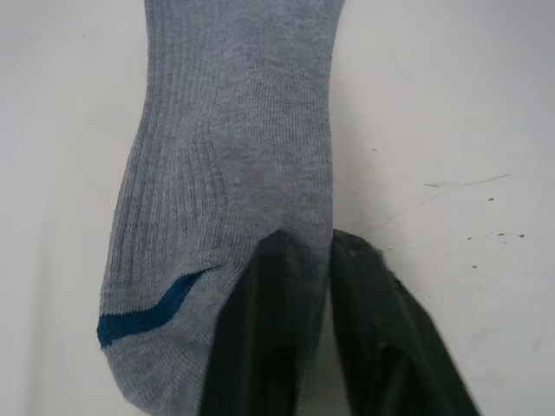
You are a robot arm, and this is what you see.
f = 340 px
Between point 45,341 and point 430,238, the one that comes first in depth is point 430,238.
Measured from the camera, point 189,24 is fourteen centimetres away.
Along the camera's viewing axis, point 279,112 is eleven centimetres out.
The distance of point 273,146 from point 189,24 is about seven centimetres.
